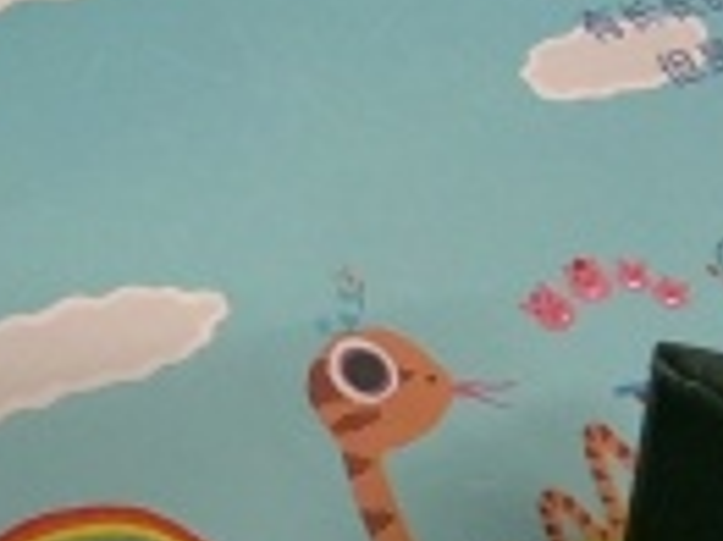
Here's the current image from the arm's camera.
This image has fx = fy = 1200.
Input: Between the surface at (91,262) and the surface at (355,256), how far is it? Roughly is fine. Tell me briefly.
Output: Close to 0.02 metres.
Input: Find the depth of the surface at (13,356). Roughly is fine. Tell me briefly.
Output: Around 0.09 metres.
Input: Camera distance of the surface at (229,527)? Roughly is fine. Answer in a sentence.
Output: The camera is 0.09 metres from the surface at (229,527).
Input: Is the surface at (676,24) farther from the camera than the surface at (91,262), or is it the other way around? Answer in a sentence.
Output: The surface at (676,24), it's more distant.
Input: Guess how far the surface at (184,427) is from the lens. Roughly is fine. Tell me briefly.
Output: Roughly 0.09 metres.
